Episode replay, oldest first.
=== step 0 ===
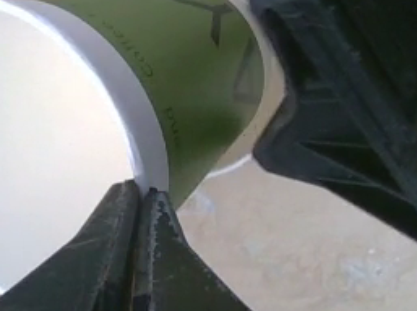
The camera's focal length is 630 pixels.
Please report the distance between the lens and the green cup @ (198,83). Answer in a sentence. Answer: The green cup @ (198,83) lies at roughly 0.162 m from the camera.
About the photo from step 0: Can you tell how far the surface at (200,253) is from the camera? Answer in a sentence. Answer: The range from the camera to the surface at (200,253) is 0.462 m.
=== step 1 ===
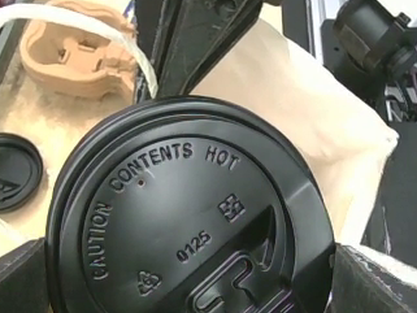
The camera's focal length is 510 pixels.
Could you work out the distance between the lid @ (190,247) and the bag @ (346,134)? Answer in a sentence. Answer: The vector from the lid @ (190,247) to the bag @ (346,134) has a length of 0.153 m.
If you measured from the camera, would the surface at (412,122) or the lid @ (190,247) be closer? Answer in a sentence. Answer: Of the surface at (412,122) and the lid @ (190,247), the shallower in depth is the lid @ (190,247).
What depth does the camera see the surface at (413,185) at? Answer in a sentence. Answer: The z-distance from the camera to the surface at (413,185) is 0.569 m.
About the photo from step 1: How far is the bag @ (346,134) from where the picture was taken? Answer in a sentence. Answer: From where the picture was taken, the bag @ (346,134) is about 0.267 m away.
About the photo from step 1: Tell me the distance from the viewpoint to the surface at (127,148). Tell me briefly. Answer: The surface at (127,148) is at a depth of 0.138 m.
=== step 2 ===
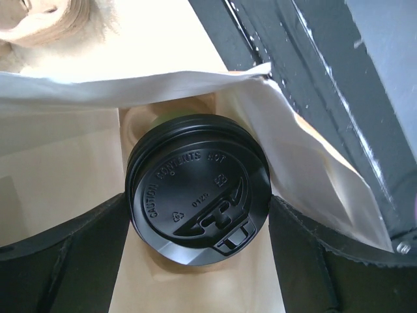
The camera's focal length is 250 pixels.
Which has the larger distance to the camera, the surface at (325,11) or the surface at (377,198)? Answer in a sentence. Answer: Between the surface at (325,11) and the surface at (377,198), the one lying at greater depth is the surface at (377,198).
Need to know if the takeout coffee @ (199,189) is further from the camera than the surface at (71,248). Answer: Yes
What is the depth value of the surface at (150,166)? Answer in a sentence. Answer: From the lens, the surface at (150,166) is about 0.133 m away.
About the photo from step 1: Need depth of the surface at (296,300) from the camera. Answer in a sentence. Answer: Along the camera's viewing axis, the surface at (296,300) is 0.145 m out.
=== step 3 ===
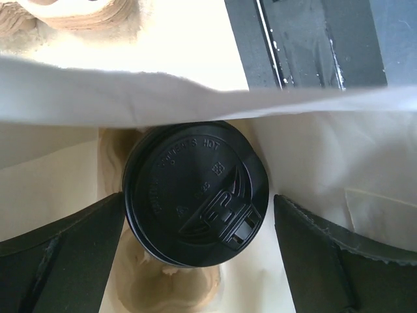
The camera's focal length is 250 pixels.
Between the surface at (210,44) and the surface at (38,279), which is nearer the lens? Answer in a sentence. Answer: In this photo, of the surface at (38,279) and the surface at (210,44), the one closer to the camera is the surface at (38,279).
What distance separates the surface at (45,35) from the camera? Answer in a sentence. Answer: Along the camera's viewing axis, the surface at (45,35) is 0.295 m out.
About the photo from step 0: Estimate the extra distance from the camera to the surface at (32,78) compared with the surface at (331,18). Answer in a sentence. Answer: Along the optical axis, the surface at (32,78) is offset behind the surface at (331,18) by 0.059 m.
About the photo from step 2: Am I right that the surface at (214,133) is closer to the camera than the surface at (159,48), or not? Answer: Yes
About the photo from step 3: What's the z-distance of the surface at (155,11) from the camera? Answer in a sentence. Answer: The surface at (155,11) lies at roughly 0.291 m from the camera.
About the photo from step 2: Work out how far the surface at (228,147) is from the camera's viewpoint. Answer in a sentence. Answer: As far as I can tell, the surface at (228,147) is 0.140 m from the camera.
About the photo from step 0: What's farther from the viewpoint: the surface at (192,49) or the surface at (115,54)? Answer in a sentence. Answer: Of the surface at (192,49) and the surface at (115,54), the more remote from the camera is the surface at (192,49).
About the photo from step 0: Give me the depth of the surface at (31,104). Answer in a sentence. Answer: As far as I can tell, the surface at (31,104) is 0.182 m from the camera.
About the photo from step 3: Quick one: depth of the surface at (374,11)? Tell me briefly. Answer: The surface at (374,11) sits 0.281 m from the camera.
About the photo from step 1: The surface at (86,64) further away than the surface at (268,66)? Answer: Yes
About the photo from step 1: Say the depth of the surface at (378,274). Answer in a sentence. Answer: The z-distance from the camera to the surface at (378,274) is 0.114 m.
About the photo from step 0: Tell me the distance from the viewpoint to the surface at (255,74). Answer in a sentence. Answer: The surface at (255,74) has a depth from the camera of 0.199 m.
